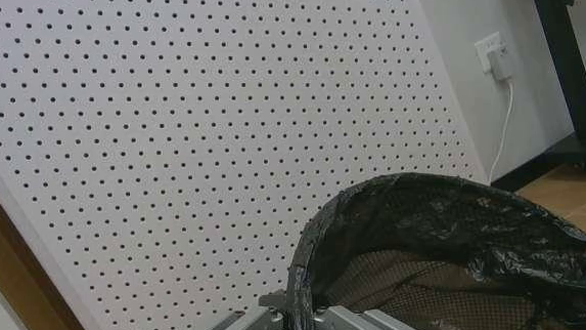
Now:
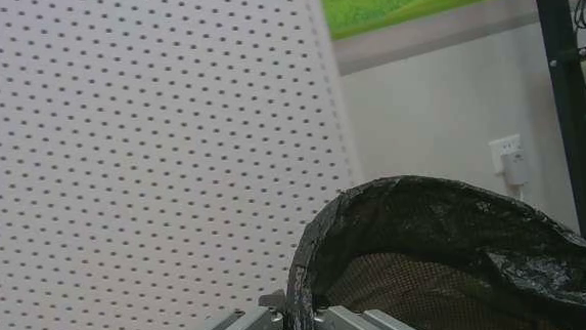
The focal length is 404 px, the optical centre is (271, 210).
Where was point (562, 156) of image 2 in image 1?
[537, 46]
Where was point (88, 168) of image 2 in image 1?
[197, 83]
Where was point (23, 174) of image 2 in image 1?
[130, 101]
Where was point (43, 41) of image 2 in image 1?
out of view
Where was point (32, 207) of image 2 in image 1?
[146, 135]
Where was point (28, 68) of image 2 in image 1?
out of view
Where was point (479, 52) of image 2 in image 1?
out of view
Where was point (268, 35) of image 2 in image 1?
out of view
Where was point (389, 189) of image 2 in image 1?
on the gripper
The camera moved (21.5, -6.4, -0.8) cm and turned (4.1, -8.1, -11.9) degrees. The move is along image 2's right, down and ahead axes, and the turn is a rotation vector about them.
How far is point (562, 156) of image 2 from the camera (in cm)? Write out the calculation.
Same point in image 1: (537, 46)
Lens distortion: small
With the camera's turn undone = (537, 46) rotated by (-4.1, 8.1, 11.9) degrees = (649, 131)
Shift in x = 649 − 562 = 87 px
Pixels from centre = 649 − 271 = 378 px
Depth = (focal length × move right − pixels from centre × move ahead) / shift = (404 × 21.5 − 378 × (-0.8)) / 87 = (8686 − (-302.4)) / 87 = 8988.4 / 87 = 103.3 cm
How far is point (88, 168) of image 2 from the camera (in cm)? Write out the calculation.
Same point in image 1: (197, 83)
Lens distortion: small
With the camera's turn undone = (197, 83) rotated by (-4.1, 8.1, 11.9) degrees = (279, 109)
Shift in x = 279 − 88 = 191 px
Pixels from centre = 279 − 271 = 8 px
Depth = (focal length × move right − pixels from centre × move ahead) / shift = (404 × 21.5 − 8 × (-0.8)) / 191 = (8686 − (-6.4)) / 191 = 8692.4 / 191 = 45.5 cm
